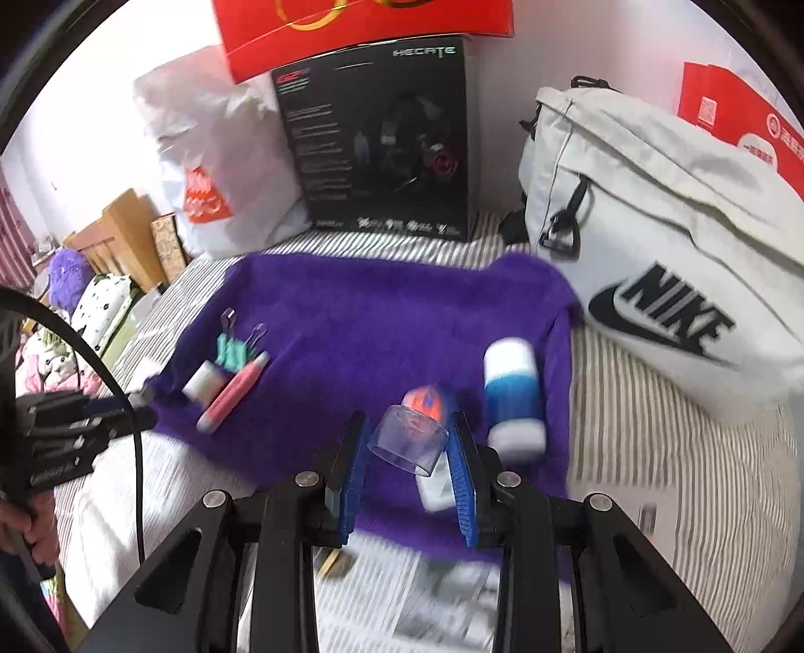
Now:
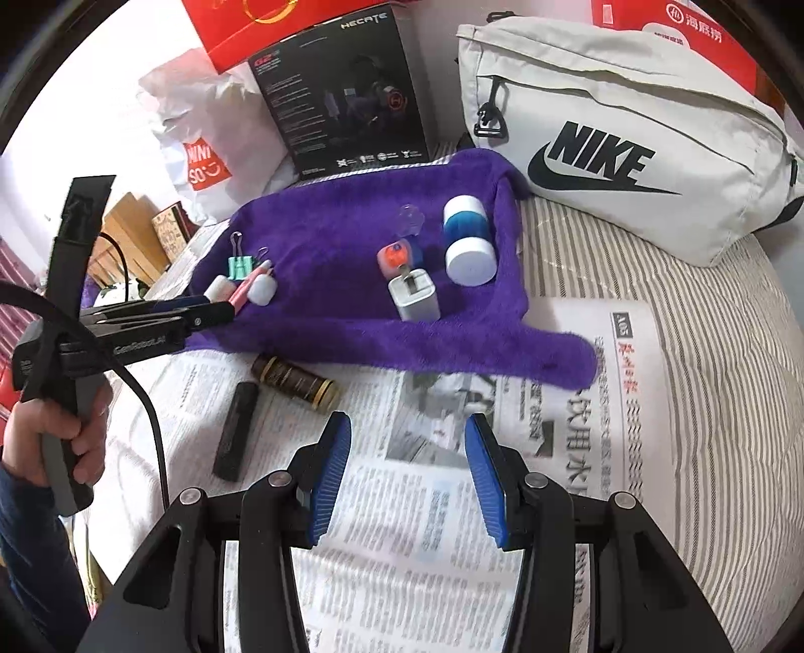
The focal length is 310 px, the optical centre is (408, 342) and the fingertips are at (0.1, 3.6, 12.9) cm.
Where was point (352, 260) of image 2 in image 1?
[369, 383]
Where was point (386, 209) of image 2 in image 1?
[415, 312]
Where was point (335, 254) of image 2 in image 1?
[350, 369]
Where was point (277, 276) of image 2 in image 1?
[276, 378]
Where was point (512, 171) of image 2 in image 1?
[574, 303]
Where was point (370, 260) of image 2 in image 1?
[392, 389]
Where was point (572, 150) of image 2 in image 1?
[650, 298]
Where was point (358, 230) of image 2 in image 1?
[379, 336]
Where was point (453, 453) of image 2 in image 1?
[460, 639]
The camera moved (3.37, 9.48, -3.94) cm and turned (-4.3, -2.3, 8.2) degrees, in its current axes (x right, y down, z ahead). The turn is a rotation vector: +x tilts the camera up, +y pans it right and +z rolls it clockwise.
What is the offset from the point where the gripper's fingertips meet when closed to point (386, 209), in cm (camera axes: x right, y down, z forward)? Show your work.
Same point in image 1: (415, 312)
Lens distortion: too large to triangulate
Depth by eye ≈ 30.7 cm
Right of the camera ≈ -2.4 cm
Down from the camera ≈ -14.1 cm
Offset = (right, down, depth) - fingertips = (-2.4, -14.1, 30.7) - (0.1, 3.6, 12.9) = (-2.5, -17.7, 17.8) cm
Between the fingers? no
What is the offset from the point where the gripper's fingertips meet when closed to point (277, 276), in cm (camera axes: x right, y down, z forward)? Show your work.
Same point in image 1: (276, 378)
Lens distortion: too large to triangulate
Depth by eye ≈ 28.9 cm
Right of the camera ≈ -13.3 cm
Down from the camera ≈ -6.6 cm
Offset = (right, down, depth) - fingertips = (-13.3, -6.6, 28.9) - (0.1, 3.6, 12.9) = (-13.4, -10.2, 16.0) cm
Between the fingers? no
